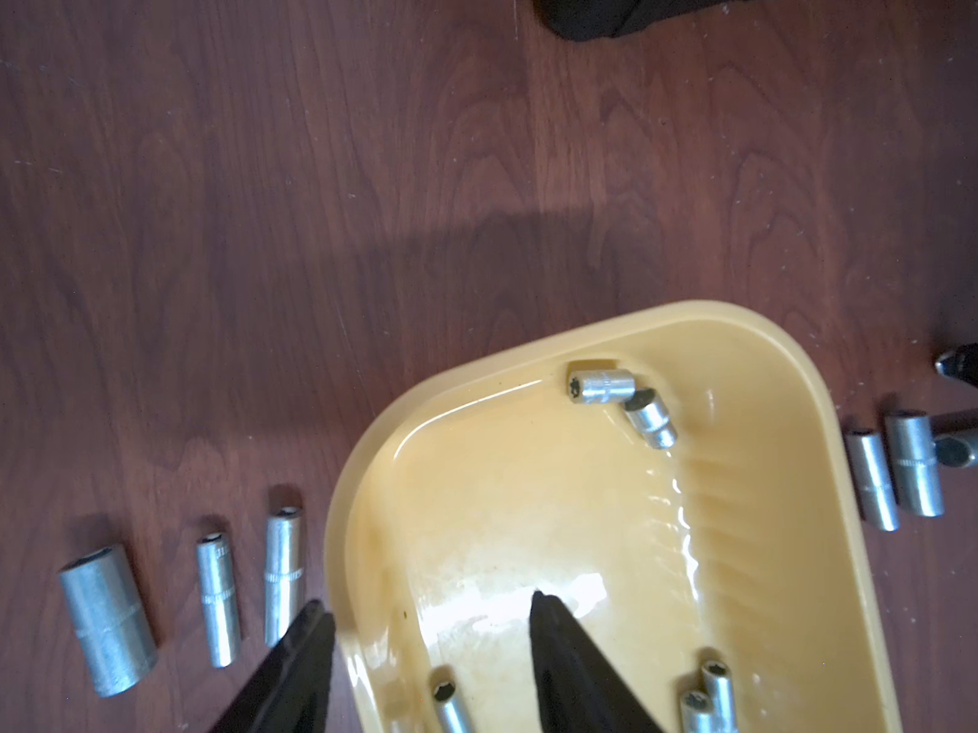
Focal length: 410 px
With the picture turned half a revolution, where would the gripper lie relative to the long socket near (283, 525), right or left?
Left
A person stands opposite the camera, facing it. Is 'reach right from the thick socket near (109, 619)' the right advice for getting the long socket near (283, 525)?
No
